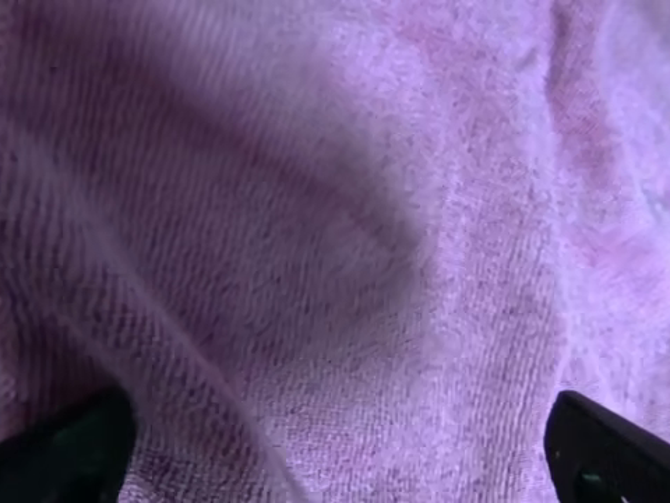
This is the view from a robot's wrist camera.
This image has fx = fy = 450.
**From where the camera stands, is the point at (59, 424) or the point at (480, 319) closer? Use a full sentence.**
The point at (59, 424) and the point at (480, 319) differ in depth, and the closer of them is the point at (59, 424).

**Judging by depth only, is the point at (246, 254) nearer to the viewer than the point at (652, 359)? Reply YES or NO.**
YES.

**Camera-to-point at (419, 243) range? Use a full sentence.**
The camera depth at the point at (419, 243) is 13.4 cm.

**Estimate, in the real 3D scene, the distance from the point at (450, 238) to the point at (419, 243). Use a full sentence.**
A straight line from the point at (450, 238) to the point at (419, 243) would be 1.3 cm long.

